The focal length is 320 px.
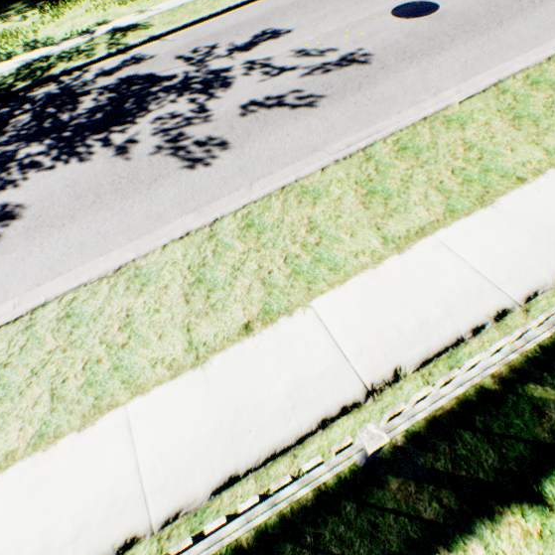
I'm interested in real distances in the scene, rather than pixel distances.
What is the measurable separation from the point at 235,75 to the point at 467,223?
6.42 meters

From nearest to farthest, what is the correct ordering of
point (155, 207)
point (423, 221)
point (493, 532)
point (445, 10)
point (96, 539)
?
1. point (493, 532)
2. point (96, 539)
3. point (423, 221)
4. point (155, 207)
5. point (445, 10)

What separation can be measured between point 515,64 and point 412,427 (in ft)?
22.5

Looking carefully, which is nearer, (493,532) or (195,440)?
(493,532)

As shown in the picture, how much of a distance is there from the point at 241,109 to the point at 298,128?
1533 millimetres

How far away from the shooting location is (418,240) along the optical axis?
153 inches

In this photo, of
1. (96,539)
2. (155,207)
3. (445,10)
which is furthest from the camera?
(445,10)

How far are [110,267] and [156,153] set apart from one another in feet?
9.35

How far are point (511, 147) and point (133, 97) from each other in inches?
318

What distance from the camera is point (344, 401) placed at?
3.04 m

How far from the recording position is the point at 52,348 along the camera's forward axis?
12.8 feet

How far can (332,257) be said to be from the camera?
396 cm

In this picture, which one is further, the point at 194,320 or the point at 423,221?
the point at 423,221

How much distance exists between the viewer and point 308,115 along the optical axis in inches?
237

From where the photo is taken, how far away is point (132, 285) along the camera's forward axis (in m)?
4.25

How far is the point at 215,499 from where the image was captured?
276 centimetres

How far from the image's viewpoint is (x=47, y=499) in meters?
2.98

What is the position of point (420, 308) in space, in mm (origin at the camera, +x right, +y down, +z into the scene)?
(1523, 325, 3421)

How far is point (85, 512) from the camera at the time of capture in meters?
2.88

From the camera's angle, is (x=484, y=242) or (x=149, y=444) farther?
(x=484, y=242)

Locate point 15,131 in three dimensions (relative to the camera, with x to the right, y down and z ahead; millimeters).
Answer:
(-6608, -3682, 7815)

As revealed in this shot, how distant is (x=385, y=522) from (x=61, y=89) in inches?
472

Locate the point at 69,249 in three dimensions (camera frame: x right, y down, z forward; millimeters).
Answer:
(-3339, -448, 5028)
